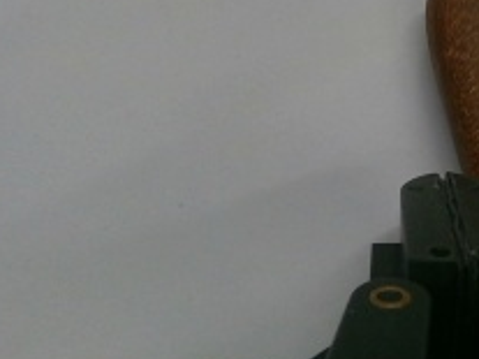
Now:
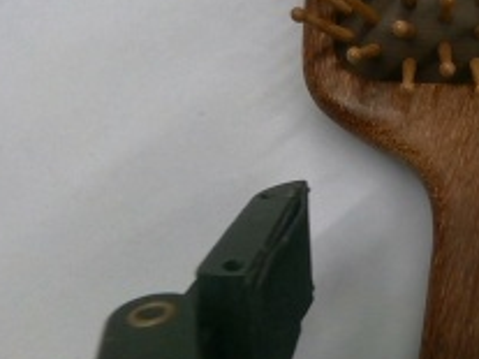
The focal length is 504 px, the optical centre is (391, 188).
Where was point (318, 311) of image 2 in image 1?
out of view
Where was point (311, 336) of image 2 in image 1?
out of view
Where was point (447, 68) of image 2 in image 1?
moved
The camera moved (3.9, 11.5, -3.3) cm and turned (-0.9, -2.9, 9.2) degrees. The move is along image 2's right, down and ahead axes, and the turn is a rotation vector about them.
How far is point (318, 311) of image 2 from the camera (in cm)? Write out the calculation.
In image 1: out of view, so can't triangulate
Depth ≈ 12.0 cm
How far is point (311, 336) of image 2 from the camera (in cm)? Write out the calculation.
In image 1: out of view, so can't triangulate
Depth ≈ 11.9 cm
